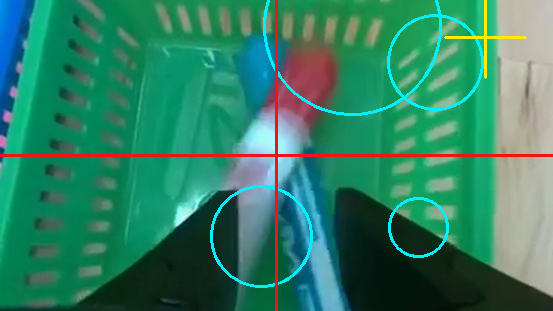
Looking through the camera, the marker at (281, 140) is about 14.1 cm away.
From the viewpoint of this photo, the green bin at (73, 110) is 13.1 cm away.
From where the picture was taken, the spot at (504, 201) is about 16.4 cm away.
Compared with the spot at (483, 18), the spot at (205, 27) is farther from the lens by 4.3 cm.
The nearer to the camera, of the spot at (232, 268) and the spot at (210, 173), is the spot at (232, 268).
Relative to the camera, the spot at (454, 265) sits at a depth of 7.2 cm.
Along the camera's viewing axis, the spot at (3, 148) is 11.7 cm out.
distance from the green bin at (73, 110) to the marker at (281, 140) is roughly 5.9 cm
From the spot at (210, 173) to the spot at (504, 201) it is 9.9 cm.
